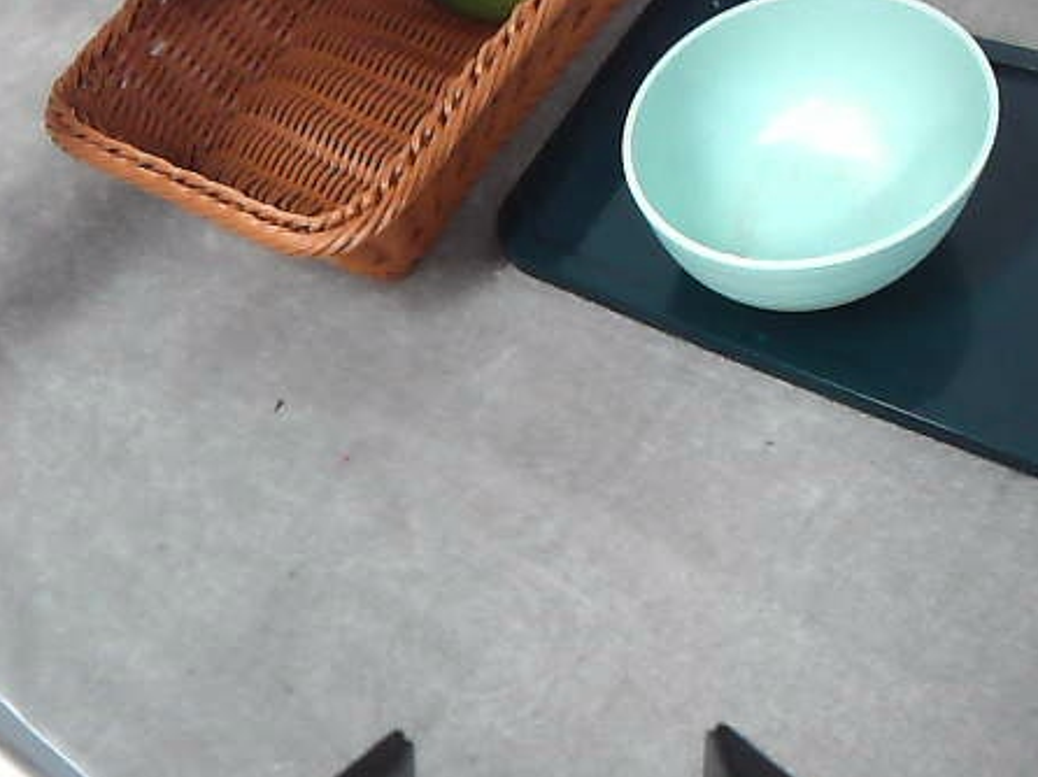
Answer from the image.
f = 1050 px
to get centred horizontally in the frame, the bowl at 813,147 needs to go left.
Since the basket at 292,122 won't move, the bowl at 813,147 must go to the left in the image to meet it.
